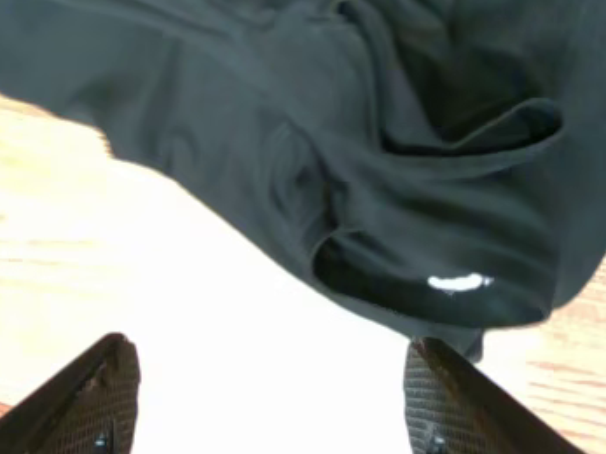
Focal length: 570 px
**In the left-right direction, how far is the garment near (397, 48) from the fingers? Report lengths in mm. Reply in plain English.**
The left-right offset of the garment with respect to the end effector is 62 mm right.

**Give me the depth of the garment. Report lengths in mm. Reply in plain English.**
The garment has a depth from the camera of 281 mm.

**Report the garment's offset above or below the gripper's aim line in the tool frame. Report lengths in mm. Reply in plain English.**
Looking through the wrist camera, the vertical separation between the gripper's forward line and the garment is 4 mm up.

